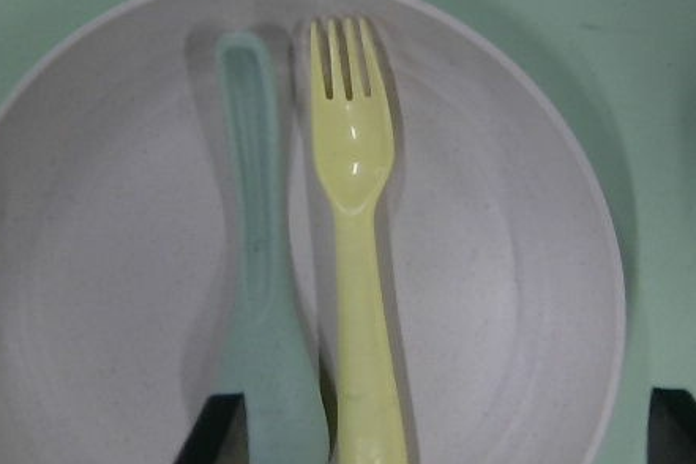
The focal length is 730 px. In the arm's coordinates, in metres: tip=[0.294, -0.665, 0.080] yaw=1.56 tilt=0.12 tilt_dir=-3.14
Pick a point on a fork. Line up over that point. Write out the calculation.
Fork: pixel (360, 294)
Spot straight below the gripper: (430, 338)
Error right in the image ≈ -0.022 m
Error up in the image ≈ 0.017 m
Image right, in the arm's axes = (cos(yaw), sin(yaw)) = (cos(1.56), sin(1.56)) = (0.011, 1.000)
Image up, in the arm's axes = (-sin(yaw), cos(yaw)) = (-1.000, 0.011)
Move = error right × image right + error up × image up = -0.022 × (0.011, 1.000) + 0.017 × (-1.000, 0.011) = (-0.017, -0.022) m
New position = tip + move = (0.294, -0.665) + (-0.017, -0.022) = (0.277, -0.687) m
Distance to move = √((-0.017)² + (-0.022)²) = 0.028 m
Lined up before the move (within 0.02 m)? 0.028 ≥ 0.02, so no
